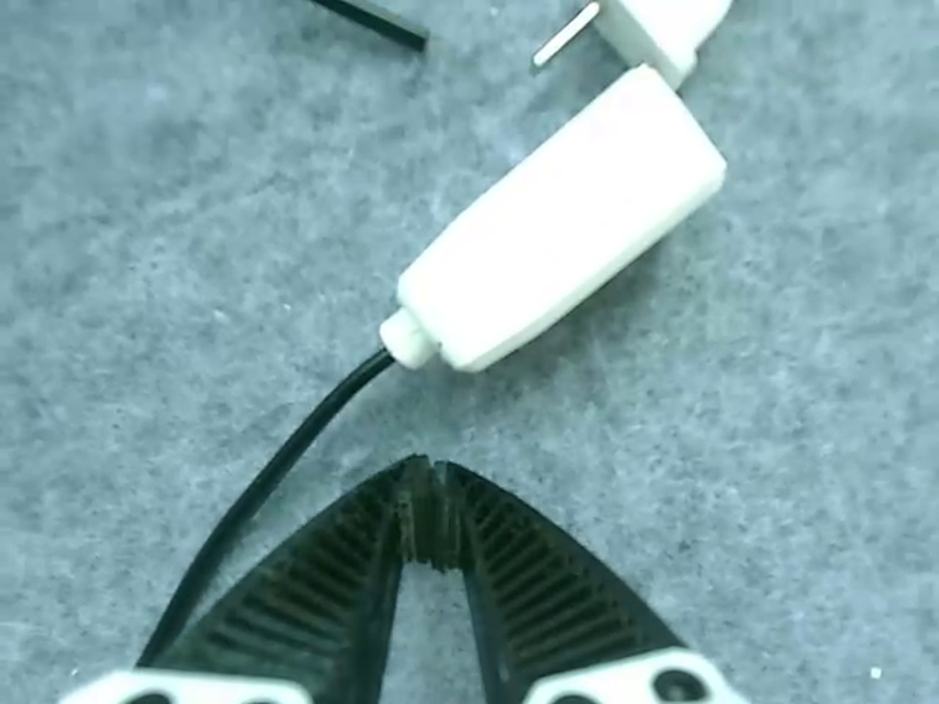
**Question:** Looking at the picture, what's the actual width of the white plug at (631, 167)?
**Answer:** approx. 0.021m

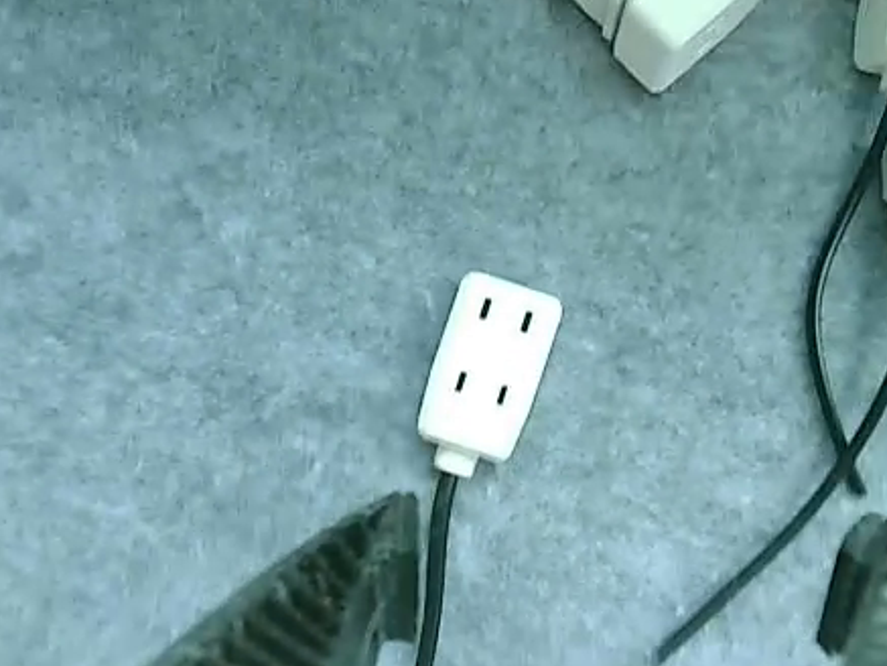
**Question:** Looking at the picture, what's the actual width of the white two-slot outlet socket at (500, 327)?
**Answer:** approx. 0.030m

